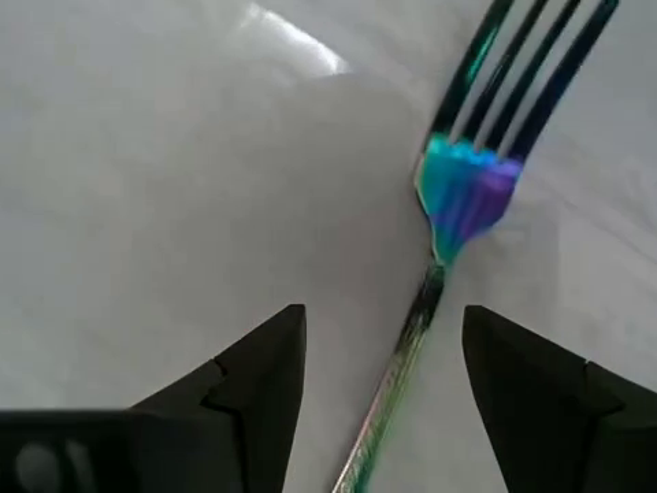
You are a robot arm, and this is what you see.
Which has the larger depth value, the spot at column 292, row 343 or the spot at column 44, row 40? spot at column 44, row 40
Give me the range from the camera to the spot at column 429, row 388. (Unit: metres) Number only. 0.137
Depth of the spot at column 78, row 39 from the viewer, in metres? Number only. 0.117
